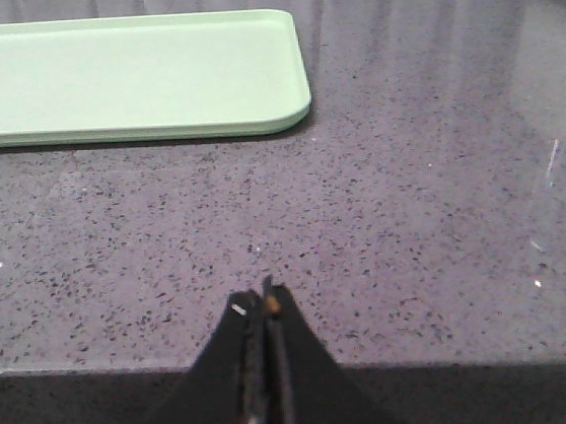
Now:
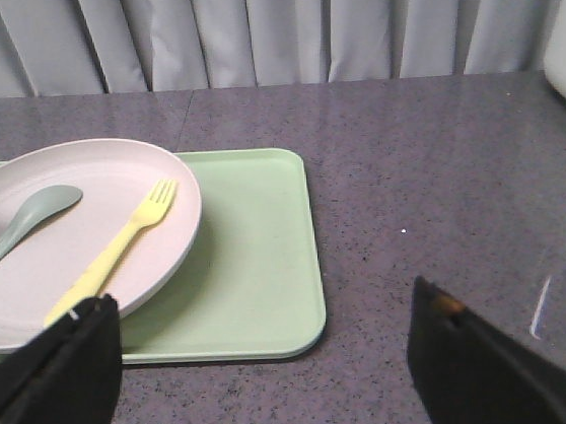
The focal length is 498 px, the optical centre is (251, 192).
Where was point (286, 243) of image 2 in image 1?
[272, 69]
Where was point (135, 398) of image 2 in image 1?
[100, 166]
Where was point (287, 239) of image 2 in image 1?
[273, 67]
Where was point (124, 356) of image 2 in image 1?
[90, 133]
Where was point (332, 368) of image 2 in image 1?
[316, 142]
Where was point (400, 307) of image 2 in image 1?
[391, 104]
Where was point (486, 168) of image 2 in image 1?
[484, 22]
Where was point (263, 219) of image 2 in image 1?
[248, 57]
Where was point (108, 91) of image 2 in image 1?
out of view
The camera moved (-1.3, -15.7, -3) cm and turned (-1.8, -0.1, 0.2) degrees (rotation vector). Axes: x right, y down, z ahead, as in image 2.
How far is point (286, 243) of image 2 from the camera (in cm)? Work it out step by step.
Match in image 1: (272, 69)
Lens distortion: small
Without the rotation = (272, 69) rotated by (1.8, 0.1, -0.2) degrees = (273, 52)
Shift in y = 52 − 243 = -191 px
Pixels from centre = 52 − 192 = -140 px
Depth = (focal length × move down − pixels from centre × move ahead) / shift = (498 × (-15.7) − (-140) × (-3)) / (-191) = (-7818.6 − 420) / (-191) = -8238.6 / (-191) = 43.1 cm
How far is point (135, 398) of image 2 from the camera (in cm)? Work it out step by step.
Match in image 1: (100, 166)
Lens distortion: small
Without the rotation = (100, 166) rotated by (1.8, 0.1, -0.2) degrees = (101, 151)
Shift in y = 151 − 398 = -247 px
Pixels from centre = 151 − 192 = -41 px
Depth = (focal length × move down − pixels from centre × move ahead) / shift = (498 × (-15.7) − (-41) × (-3)) / (-247) = (-7818.6 − 123) / (-247) = -7941.6 / (-247) = 32.2 cm
